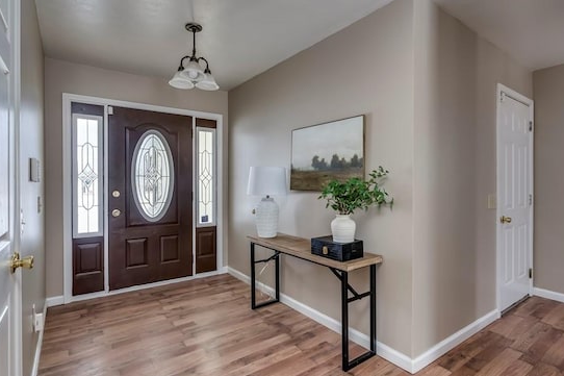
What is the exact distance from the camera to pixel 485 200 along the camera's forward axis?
8.79 ft

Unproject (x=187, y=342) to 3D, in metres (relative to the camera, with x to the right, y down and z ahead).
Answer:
(-0.73, 1.21, 2.51)

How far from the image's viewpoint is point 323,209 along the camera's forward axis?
9.14ft

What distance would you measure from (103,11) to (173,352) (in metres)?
2.57

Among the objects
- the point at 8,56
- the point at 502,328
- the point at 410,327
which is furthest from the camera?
the point at 502,328

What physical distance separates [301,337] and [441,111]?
80.4 inches

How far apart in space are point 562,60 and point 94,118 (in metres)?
4.88

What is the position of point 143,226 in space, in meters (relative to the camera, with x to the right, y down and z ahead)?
(-1.62, 0.45, 3.78)

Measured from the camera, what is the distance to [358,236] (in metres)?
2.44

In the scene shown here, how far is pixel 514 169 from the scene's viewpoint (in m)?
3.05

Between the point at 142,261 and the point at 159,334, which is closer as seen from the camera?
the point at 159,334

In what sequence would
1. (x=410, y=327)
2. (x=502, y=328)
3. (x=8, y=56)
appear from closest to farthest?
(x=8, y=56) → (x=410, y=327) → (x=502, y=328)

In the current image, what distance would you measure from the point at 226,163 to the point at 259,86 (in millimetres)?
1166

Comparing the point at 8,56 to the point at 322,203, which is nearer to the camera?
the point at 8,56

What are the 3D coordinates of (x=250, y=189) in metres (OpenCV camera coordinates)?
(-0.29, 0.01, 2.99)

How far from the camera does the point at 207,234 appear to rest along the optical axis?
423 centimetres

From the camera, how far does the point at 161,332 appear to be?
268cm

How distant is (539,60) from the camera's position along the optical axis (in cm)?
306

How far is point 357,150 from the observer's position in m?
2.42

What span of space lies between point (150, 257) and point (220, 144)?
166 cm

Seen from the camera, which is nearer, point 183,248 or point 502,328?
point 502,328

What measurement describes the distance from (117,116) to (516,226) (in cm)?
440

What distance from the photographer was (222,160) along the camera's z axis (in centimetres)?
431
